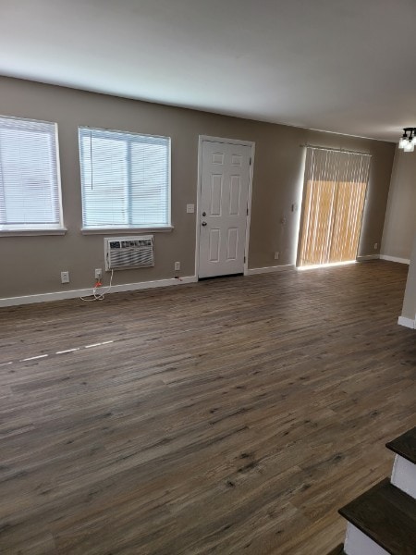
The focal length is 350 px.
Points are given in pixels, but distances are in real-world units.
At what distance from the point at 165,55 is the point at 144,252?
8.39 feet

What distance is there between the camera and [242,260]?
19.7 ft

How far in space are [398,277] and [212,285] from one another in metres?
3.44

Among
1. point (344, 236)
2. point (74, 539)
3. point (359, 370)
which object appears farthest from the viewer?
point (344, 236)

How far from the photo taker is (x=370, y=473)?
1825mm

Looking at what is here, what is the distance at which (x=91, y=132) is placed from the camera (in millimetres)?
4230

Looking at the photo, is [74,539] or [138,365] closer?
[74,539]

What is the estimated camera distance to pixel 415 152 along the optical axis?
7207 mm

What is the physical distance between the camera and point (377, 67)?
2.94 meters

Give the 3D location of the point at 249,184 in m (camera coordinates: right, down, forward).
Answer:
(0.67, -1.51, 5.70)

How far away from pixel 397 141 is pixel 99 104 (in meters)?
6.16

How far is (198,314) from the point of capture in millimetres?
4105

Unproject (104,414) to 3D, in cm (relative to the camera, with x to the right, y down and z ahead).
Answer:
(-67, 89, 227)

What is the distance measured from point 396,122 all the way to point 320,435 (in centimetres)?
498

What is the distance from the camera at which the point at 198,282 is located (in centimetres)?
549

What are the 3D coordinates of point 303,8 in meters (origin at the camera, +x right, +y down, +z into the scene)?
(0.55, -1.55, 2.02)

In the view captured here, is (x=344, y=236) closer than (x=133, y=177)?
No

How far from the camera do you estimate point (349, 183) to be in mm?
7020

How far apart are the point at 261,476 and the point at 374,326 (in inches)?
106

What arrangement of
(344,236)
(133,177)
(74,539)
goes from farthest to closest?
(344,236), (133,177), (74,539)

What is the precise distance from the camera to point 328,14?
6.82 ft

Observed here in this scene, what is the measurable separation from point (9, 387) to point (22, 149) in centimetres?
263

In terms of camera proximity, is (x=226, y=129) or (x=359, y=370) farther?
(x=226, y=129)
